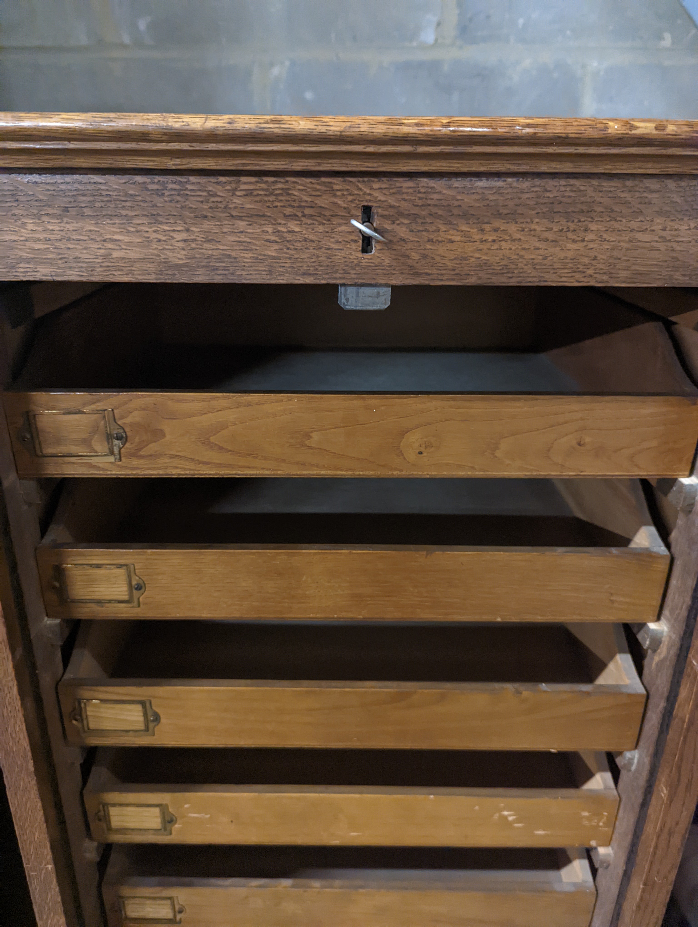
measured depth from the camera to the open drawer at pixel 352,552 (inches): 19.3
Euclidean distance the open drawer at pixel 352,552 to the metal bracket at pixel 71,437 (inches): 7.2
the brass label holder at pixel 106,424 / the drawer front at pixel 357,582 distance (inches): 7.2
